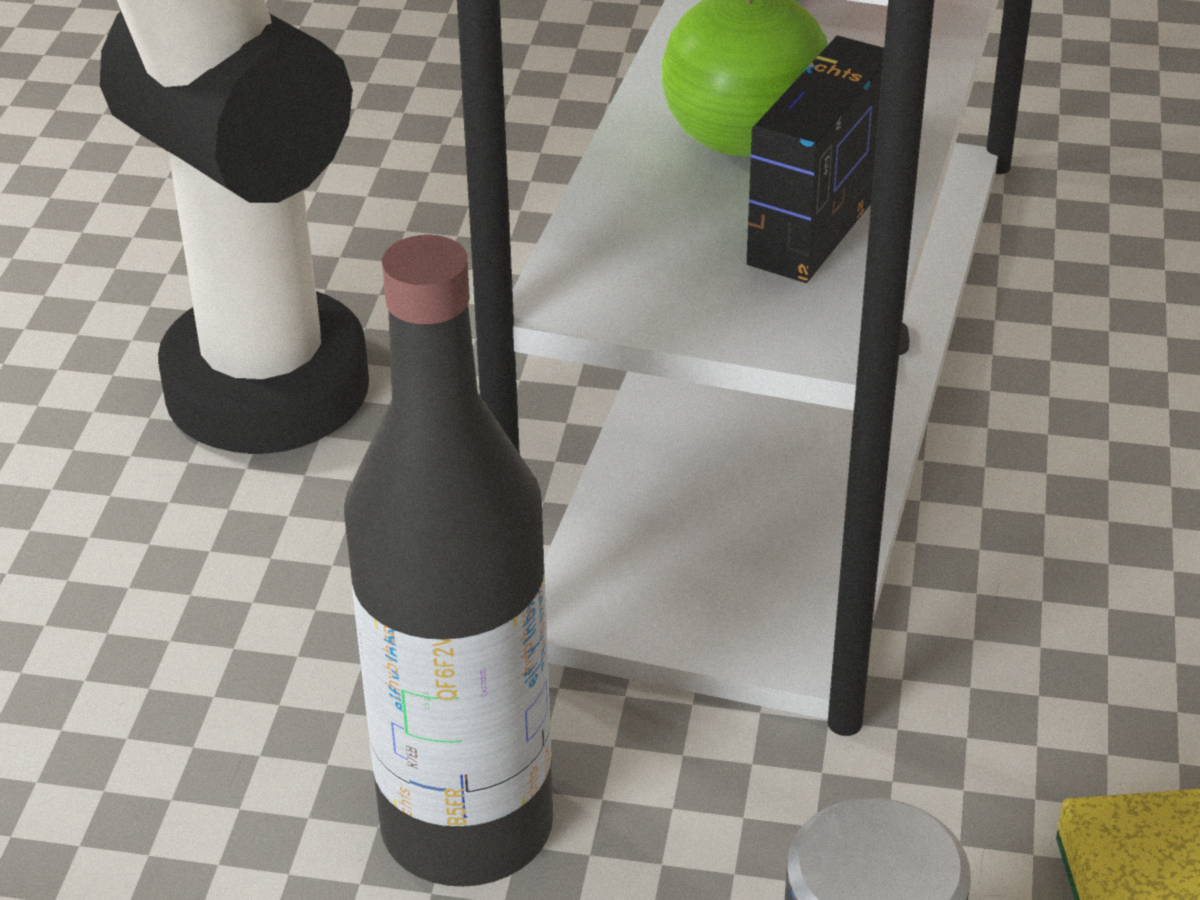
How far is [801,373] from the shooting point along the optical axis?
89.9 cm

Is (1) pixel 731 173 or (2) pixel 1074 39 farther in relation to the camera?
(2) pixel 1074 39

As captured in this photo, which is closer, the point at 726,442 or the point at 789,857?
the point at 789,857

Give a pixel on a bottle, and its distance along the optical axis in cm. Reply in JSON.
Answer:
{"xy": [449, 596], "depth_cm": 83.9}

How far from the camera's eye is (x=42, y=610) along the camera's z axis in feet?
3.544

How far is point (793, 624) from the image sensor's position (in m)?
1.050

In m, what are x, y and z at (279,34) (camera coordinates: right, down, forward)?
(-0.149, -0.193, 1.038)

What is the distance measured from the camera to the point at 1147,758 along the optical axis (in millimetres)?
1003

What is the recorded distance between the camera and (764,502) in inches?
43.87

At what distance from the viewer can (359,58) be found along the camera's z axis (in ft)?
4.802

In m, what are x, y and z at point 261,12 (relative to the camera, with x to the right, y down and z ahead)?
(-0.157, -0.203, 1.039)

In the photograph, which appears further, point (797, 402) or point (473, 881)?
point (797, 402)

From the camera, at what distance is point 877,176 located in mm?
821

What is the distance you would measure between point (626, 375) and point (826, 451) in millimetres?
119

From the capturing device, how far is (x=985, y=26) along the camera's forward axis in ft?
3.618

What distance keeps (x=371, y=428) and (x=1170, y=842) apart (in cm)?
46.9

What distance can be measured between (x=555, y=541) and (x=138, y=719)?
0.710 ft

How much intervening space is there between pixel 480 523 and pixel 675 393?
14.38 inches
